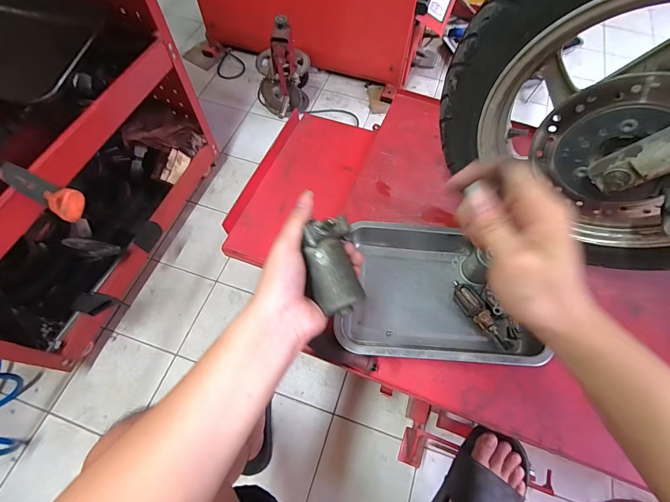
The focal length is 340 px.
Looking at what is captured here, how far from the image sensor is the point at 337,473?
0.71 meters

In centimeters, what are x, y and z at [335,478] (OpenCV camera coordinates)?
(0.2, 47.2, 70.5)

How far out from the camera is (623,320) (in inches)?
20.74

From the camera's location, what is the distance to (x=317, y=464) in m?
0.72

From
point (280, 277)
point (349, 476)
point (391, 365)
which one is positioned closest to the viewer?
point (280, 277)

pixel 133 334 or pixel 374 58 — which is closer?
pixel 133 334

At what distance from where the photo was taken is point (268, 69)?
1.05m

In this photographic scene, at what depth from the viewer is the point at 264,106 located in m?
1.20

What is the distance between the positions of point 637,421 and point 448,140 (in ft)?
1.28

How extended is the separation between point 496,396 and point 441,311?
0.450 ft

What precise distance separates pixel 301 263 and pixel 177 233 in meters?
0.79

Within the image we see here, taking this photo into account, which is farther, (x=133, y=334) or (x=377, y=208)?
(x=133, y=334)

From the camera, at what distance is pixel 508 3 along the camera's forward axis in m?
0.35

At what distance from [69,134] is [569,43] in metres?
1.60

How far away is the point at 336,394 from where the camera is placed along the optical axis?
782mm

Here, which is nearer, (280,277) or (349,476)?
(280,277)

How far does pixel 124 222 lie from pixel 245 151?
16.88 inches

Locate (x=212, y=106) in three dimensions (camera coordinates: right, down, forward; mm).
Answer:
(-409, -481, 1138)

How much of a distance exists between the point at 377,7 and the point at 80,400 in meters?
1.45

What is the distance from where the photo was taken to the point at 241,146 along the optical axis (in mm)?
1116

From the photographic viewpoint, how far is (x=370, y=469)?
70.9 centimetres

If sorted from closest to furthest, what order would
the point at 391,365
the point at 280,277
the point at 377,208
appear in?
the point at 280,277 → the point at 391,365 → the point at 377,208

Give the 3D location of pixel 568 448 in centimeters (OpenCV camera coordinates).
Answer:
(31.2, 26.4, 44.7)
